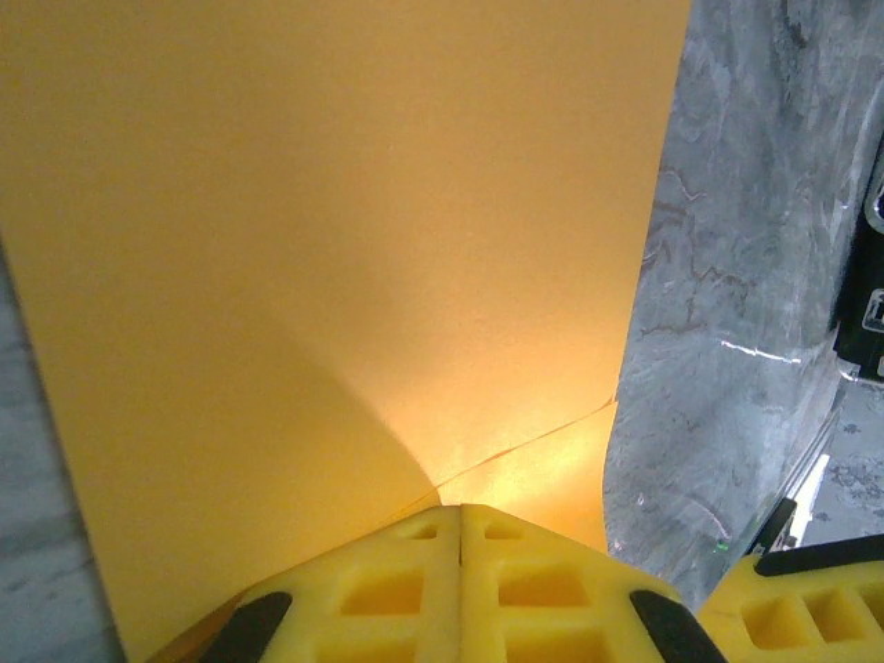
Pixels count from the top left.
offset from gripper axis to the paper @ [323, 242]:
0.015m left, 0.055m up
